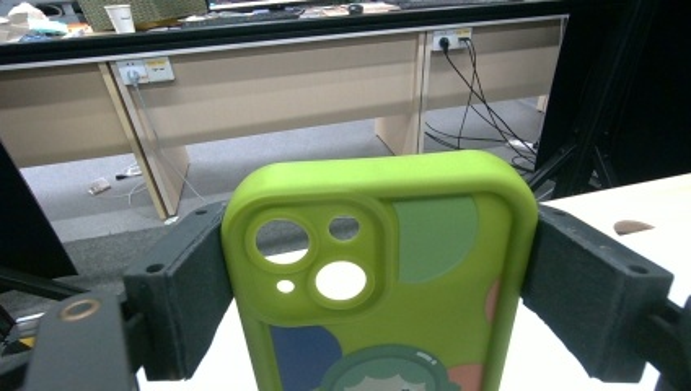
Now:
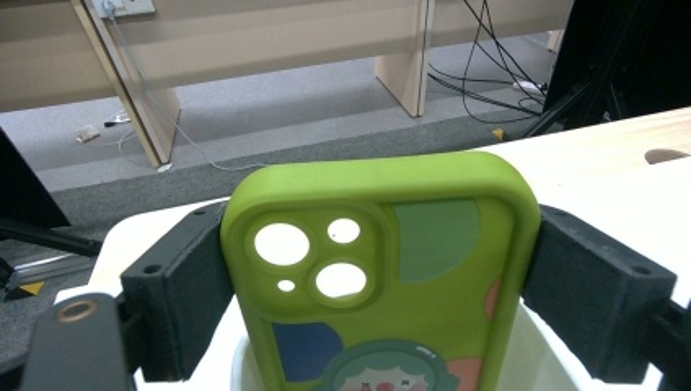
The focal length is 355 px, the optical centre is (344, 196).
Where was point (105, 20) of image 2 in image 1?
[128, 86]
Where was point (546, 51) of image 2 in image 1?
[536, 112]
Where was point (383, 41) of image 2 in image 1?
[383, 104]
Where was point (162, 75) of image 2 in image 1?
[175, 134]
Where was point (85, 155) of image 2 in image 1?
[95, 207]
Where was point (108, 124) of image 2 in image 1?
[119, 177]
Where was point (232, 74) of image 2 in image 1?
[241, 133]
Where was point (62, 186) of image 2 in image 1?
[71, 237]
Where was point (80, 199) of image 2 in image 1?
[87, 250]
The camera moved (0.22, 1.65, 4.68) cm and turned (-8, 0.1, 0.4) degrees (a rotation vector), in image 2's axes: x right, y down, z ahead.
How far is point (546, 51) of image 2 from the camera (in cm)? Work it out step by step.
In image 1: (536, 112)
Lens distortion: small
Without the rotation = (536, 112) rotated by (8, -0.1, -0.4) degrees = (543, 56)
Disparity in y = 56 - 51 = 5 px, too small to triangulate
Estimated depth ≈ 217.7 cm
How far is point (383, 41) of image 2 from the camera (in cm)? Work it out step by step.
In image 1: (383, 104)
Lens distortion: small
Without the rotation = (383, 104) rotated by (8, -0.1, -0.4) degrees = (383, 48)
Disparity in y = 48 - 41 = 7 px, too small to triangulate
Estimated depth ≈ 148.7 cm
